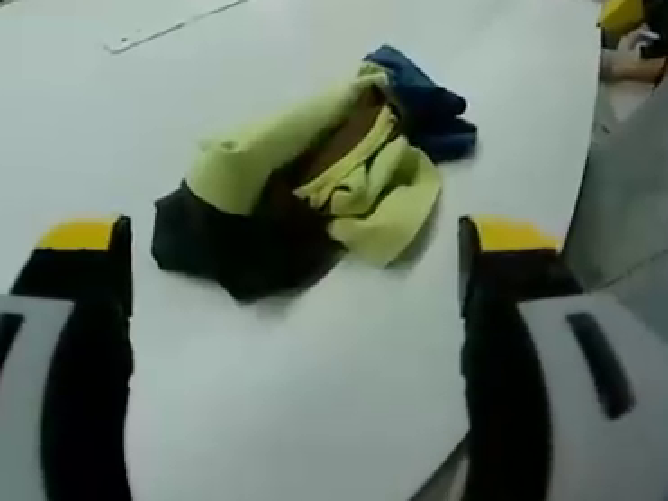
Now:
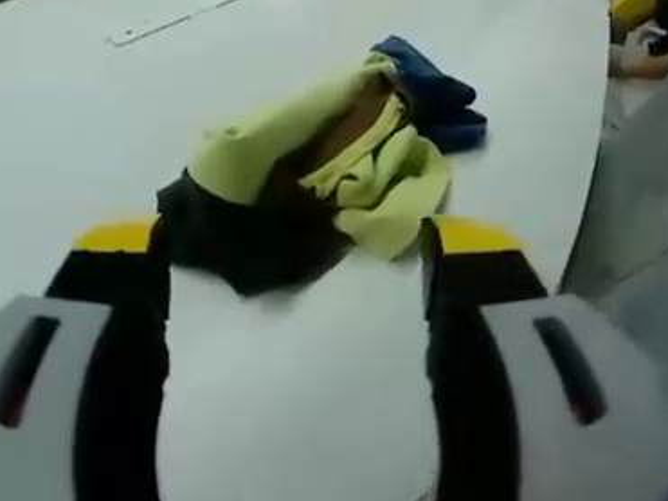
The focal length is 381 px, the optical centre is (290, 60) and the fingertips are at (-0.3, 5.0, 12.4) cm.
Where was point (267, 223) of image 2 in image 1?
[263, 232]
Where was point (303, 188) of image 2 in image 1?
[297, 198]
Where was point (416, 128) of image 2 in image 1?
[408, 139]
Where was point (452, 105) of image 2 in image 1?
[443, 115]
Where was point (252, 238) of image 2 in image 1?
[249, 247]
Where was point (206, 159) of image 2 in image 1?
[204, 171]
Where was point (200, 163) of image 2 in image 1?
[198, 175]
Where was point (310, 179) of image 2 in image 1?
[304, 189]
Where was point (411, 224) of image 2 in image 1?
[403, 231]
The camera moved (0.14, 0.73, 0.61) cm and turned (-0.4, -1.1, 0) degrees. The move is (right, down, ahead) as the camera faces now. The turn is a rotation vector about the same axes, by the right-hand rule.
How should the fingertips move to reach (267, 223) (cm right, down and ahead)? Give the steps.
In image 1: (263, 232)
Lens distortion: small
Corrected for the turn = (263, 232) rotated by (0.4, 1.1, 0) degrees = (270, 229)
Parallax in y = 229 − 223 = 6 px, too small to triangulate
Depth ≈ 21.2 cm
Right of the camera ≈ -1.4 cm
Down from the camera ≈ 9.7 cm
From the fingertips = (right, down, depth) − fingertips = (-1.4, 9.7, 21.2) − (-0.3, 5.0, 12.4) = (-1.1, 4.7, 8.8) cm
Between the fingers? no
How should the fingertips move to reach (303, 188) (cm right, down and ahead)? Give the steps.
In image 1: (297, 198)
Lens distortion: small
Corrected for the turn = (297, 198) rotated by (0.4, 1.1, 0) degrees = (304, 195)
Parallax in y = 195 − 188 = 7 px, too small to triangulate
Depth ≈ 22.5 cm
Right of the camera ≈ 0.8 cm
Down from the camera ≈ 7.8 cm
From the fingertips = (right, down, depth) − fingertips = (0.8, 7.8, 22.5) − (-0.3, 5.0, 12.4) = (1.1, 2.8, 10.1) cm
Between the fingers? no
